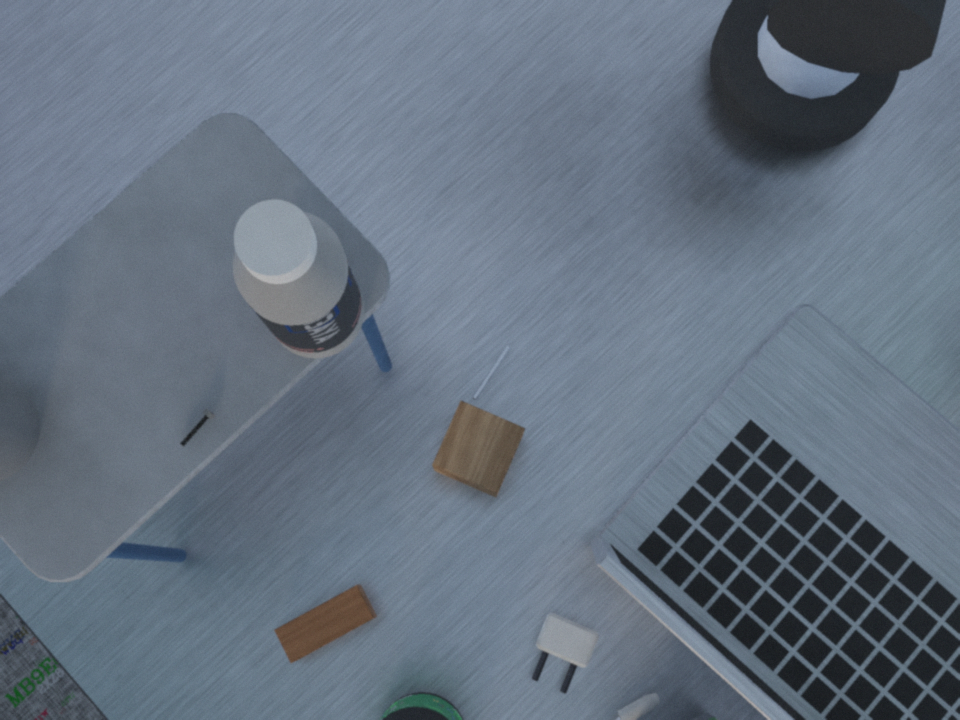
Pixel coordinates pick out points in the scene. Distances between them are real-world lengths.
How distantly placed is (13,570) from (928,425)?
1.936 ft

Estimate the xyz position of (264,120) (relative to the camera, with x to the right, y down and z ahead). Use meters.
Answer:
(-0.146, -0.162, 0.833)

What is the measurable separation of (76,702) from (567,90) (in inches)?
43.66

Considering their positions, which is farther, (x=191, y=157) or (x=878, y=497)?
(x=878, y=497)

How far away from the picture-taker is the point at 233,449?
794 millimetres

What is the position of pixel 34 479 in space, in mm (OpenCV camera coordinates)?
(-210, 56, 580)

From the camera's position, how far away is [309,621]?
748mm

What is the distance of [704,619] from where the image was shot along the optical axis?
76.4cm

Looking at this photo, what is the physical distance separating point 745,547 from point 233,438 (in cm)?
34.8

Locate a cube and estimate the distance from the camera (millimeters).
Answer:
(478, 448), 751 millimeters

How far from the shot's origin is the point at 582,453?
0.794 m

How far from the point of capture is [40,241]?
81.8cm

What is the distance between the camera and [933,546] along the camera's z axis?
30.41 inches

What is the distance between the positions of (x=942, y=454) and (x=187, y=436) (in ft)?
1.570

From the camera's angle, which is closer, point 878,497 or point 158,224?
point 158,224

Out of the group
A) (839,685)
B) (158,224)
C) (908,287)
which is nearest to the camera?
(158,224)

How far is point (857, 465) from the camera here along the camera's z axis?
0.781m

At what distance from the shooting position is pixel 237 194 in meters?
0.605
